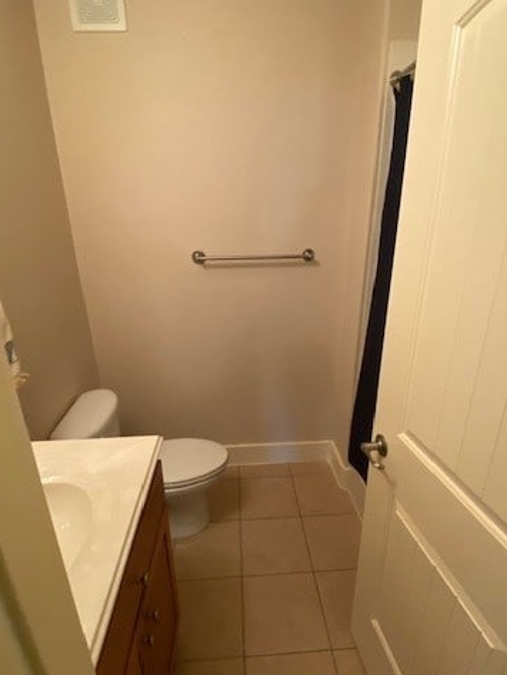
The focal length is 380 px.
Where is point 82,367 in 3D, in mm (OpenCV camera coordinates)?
(-813, 150, 1813)

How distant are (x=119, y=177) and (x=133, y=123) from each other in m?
0.23

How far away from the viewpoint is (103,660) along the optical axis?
24.2 inches

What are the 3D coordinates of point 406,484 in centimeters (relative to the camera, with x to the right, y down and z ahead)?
(38, 37, 91)

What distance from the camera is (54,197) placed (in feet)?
5.39

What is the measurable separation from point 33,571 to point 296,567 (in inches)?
61.5

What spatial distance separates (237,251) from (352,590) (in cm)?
158

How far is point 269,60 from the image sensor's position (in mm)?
1670

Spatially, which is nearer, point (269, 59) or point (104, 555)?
point (104, 555)

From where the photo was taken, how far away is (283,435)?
2.24 meters

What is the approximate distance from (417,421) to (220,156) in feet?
4.75

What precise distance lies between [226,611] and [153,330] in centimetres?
130

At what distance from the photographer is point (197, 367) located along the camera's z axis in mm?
2058

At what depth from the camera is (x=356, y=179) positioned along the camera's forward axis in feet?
5.86

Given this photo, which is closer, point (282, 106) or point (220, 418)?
point (282, 106)

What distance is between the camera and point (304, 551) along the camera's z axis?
5.48 feet

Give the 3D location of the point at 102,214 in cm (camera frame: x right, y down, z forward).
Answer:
(-70, -56, 180)

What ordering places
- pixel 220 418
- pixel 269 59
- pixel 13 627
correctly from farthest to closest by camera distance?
1. pixel 220 418
2. pixel 269 59
3. pixel 13 627

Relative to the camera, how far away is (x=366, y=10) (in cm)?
158

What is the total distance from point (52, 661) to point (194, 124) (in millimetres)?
1846

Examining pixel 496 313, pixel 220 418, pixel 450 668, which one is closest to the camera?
pixel 496 313

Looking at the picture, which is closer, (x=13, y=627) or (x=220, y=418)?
(x=13, y=627)

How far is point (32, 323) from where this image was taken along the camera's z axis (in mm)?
1396
